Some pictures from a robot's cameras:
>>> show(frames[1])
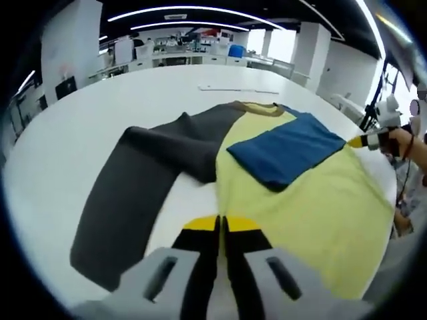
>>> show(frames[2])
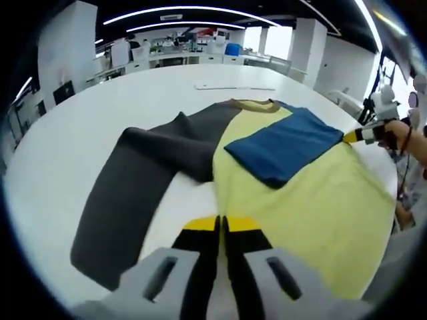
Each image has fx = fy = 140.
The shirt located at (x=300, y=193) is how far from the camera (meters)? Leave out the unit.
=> 0.153
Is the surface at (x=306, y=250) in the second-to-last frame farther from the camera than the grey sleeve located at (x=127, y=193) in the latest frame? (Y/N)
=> N.
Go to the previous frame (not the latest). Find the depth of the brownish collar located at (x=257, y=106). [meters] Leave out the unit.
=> 0.313
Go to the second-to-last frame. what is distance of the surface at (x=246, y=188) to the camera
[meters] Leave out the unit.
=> 0.155
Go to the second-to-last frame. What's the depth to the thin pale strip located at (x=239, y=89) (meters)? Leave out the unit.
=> 0.418
